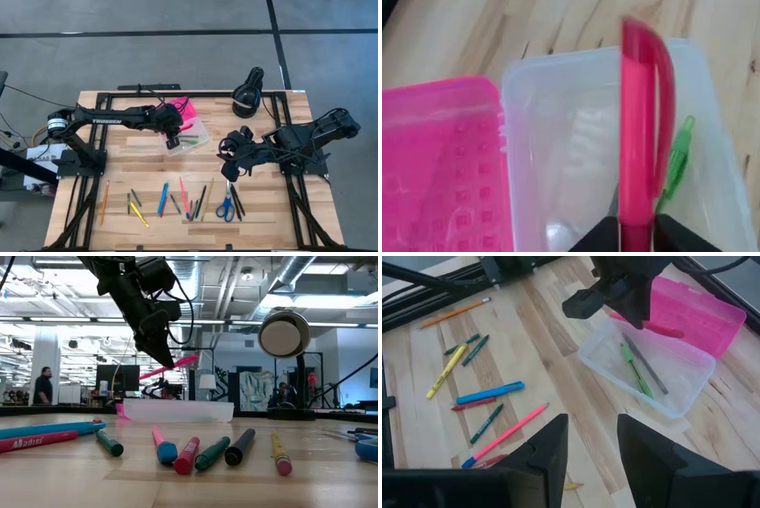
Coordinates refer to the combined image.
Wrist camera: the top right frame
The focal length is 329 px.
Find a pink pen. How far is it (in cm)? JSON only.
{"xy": [636, 131], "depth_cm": 9.7}
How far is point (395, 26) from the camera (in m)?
0.272
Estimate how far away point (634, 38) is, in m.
0.094
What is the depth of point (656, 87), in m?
0.101
